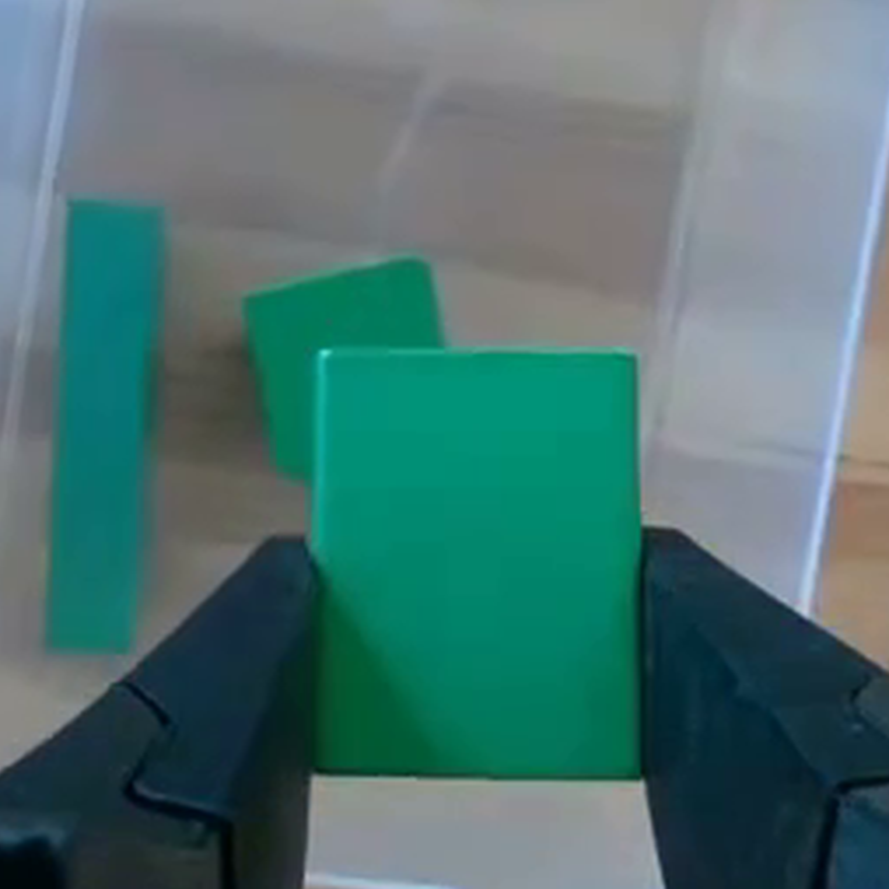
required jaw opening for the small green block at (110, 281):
1.5cm
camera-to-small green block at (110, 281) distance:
18.4cm
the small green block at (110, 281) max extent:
7.3cm
